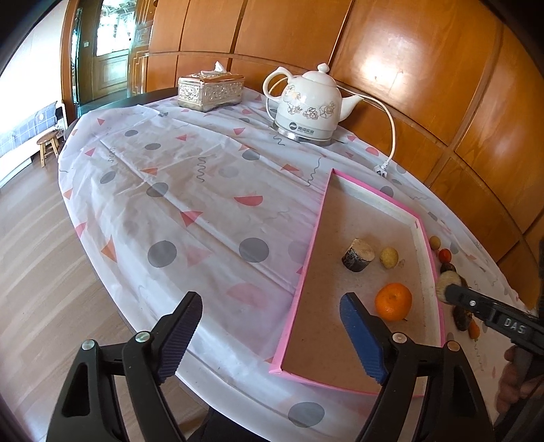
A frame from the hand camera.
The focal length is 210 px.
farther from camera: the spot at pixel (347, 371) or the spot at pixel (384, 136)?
the spot at pixel (384, 136)

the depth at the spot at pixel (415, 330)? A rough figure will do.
186 millimetres

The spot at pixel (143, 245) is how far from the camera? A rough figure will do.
185 millimetres

